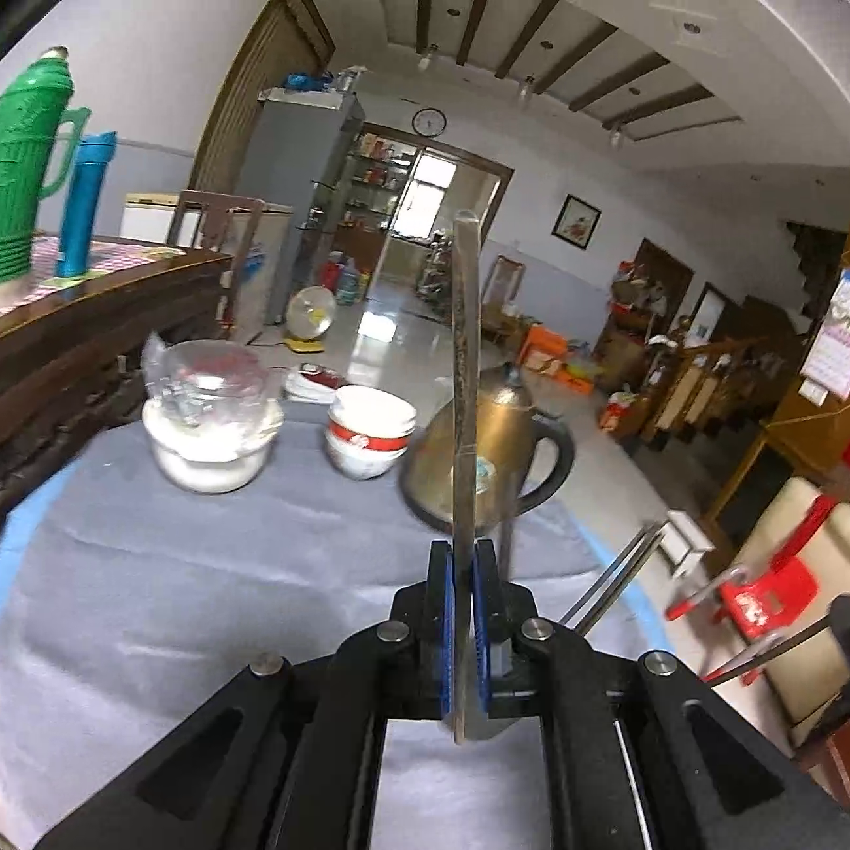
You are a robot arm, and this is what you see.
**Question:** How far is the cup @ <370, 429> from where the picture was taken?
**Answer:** Estimated at 52.1cm.

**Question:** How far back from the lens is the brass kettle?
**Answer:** That's 50.1cm.

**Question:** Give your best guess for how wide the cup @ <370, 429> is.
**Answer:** About 11.3cm across.

